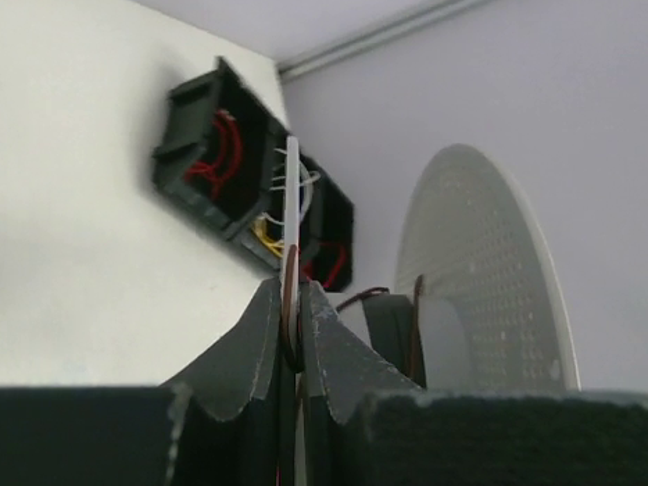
The surface at <258, 86> from the surface at <107, 93>, distance? No need to be exact.
Answer: 33 centimeters
Does the surface at <322, 143> lie farther from the camera than the surface at <214, 29>?
Answer: Yes
What depth does the camera see the surface at <561, 118> at? No need to be exact.
Answer: 78 centimeters
What's the camera's distance to the surface at <258, 86>? No need to be exact.
Answer: 85 centimeters
closest to cam between the surface at <107, 93> and the surface at <616, 465>?
Answer: The surface at <616, 465>
From where this photo was taken, how far away is the surface at <401, 35>? No need to be exact.
Answer: 86 centimeters
